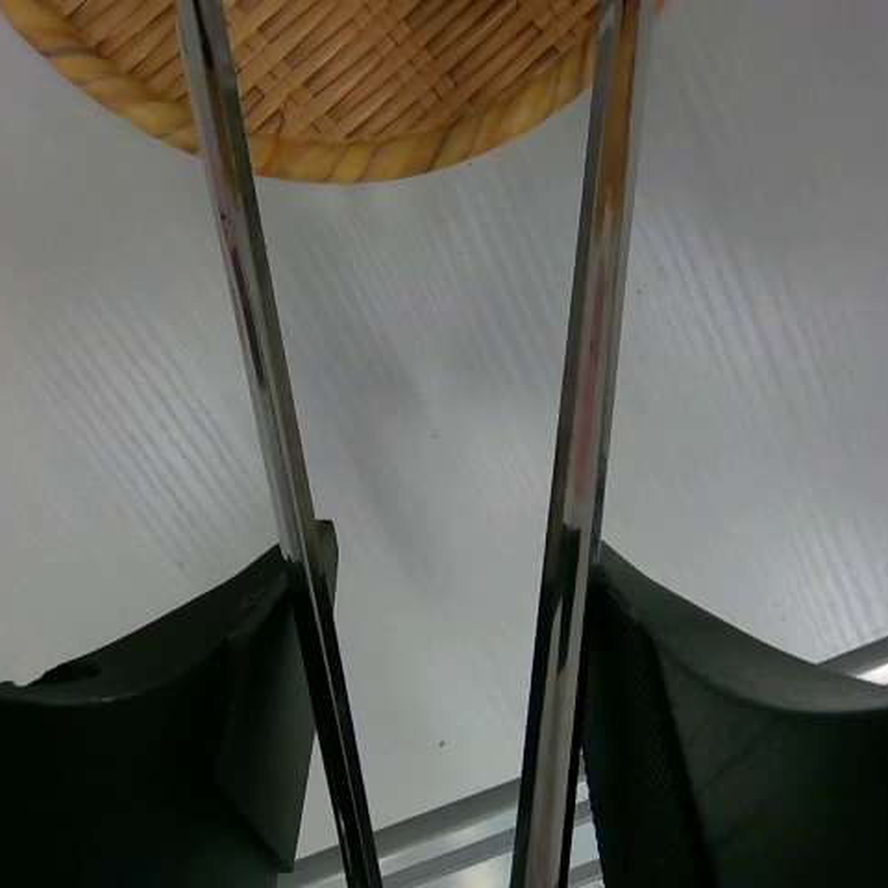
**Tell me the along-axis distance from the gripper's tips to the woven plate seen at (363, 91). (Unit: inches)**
3.4 inches

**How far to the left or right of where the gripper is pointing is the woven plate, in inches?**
0.7 inches to the left

